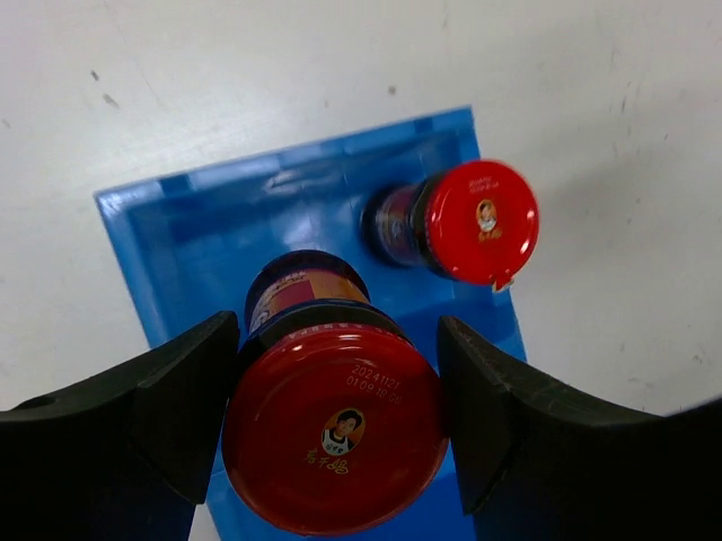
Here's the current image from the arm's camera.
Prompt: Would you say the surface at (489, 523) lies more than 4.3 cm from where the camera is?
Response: Yes

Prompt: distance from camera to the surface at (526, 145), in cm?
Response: About 38.9 cm

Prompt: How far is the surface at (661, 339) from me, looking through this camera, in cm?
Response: About 45.2 cm

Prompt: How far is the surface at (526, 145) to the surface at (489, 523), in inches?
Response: About 14.2 in

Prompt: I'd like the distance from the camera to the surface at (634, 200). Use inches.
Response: About 16.8 in

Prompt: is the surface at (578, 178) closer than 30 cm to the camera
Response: No

